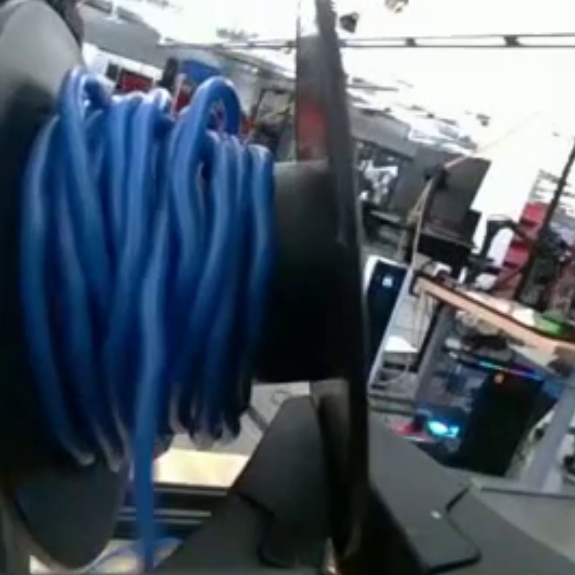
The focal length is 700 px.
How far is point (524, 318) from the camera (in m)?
3.107
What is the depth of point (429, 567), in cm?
5.9
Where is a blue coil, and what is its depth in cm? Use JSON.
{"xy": [143, 258], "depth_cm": 10.6}
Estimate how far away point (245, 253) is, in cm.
11.0
